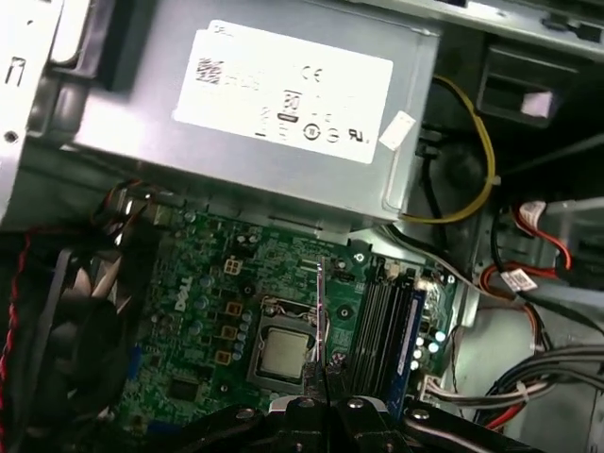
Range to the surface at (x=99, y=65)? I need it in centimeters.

13.8

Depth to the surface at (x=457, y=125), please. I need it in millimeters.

279

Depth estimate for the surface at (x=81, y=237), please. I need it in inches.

7.0

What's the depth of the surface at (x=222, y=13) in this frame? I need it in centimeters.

14.8

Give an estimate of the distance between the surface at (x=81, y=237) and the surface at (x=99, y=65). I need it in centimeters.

8.2

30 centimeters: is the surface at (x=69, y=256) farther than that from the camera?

no

